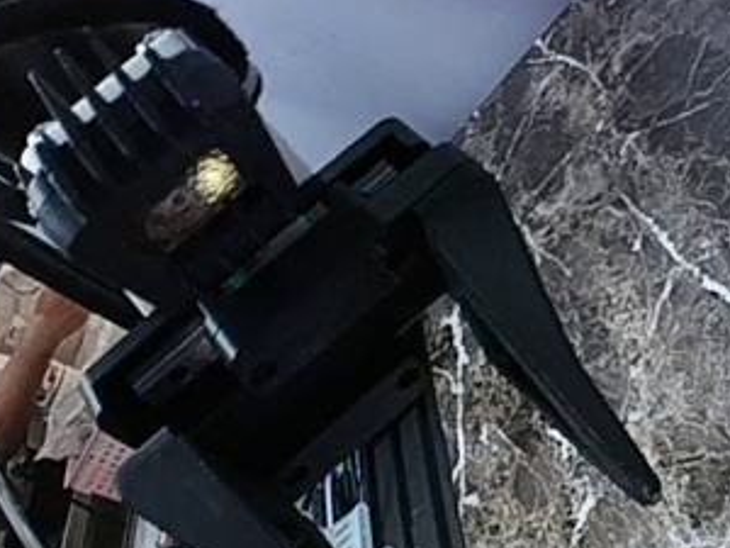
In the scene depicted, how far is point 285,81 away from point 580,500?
19.37 inches

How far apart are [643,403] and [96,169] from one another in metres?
0.330

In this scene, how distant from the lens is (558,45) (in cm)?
64.9

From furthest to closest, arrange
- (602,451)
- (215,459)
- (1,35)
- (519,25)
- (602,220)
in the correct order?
(519,25) > (602,220) > (215,459) > (602,451) > (1,35)

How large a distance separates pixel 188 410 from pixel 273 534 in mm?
45

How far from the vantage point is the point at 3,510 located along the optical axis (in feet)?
11.674

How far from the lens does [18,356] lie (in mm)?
1338

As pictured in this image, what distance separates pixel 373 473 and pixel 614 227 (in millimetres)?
240

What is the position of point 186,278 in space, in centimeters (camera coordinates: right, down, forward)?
(-3.9, 0.1, 18.0)

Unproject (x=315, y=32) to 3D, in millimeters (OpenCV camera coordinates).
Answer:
(-47, -213, 724)

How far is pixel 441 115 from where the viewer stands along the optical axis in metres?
0.772

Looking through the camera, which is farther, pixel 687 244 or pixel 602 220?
pixel 602 220

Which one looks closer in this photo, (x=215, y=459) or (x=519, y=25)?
(x=215, y=459)

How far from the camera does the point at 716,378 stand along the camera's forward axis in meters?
0.352

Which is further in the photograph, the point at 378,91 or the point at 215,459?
the point at 378,91

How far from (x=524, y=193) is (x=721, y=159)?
0.602 feet

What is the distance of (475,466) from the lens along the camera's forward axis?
0.477 metres

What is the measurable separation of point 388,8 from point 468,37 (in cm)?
7.9

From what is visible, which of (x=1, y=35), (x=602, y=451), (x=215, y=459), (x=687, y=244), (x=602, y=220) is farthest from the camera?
(x=602, y=220)

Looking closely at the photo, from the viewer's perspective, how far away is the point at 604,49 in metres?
0.582

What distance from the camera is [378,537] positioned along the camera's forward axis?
1.728ft

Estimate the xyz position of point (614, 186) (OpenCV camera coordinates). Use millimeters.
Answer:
(153, -53, 493)

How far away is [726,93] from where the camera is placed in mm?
436
